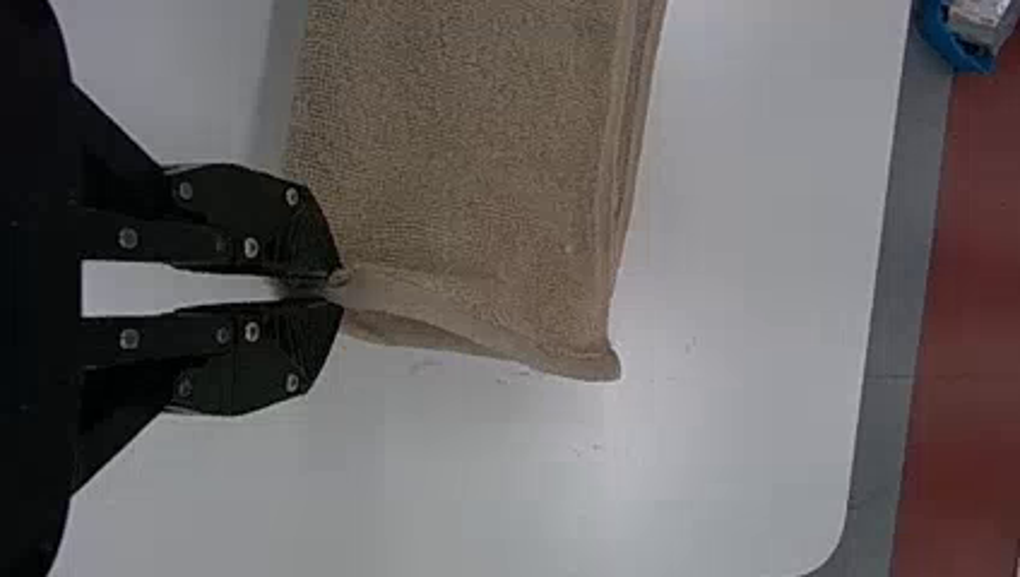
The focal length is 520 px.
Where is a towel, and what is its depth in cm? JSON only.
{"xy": [472, 99], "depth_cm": 22.8}
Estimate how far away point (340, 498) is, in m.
0.23
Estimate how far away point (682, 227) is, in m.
0.30
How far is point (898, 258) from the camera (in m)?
1.63
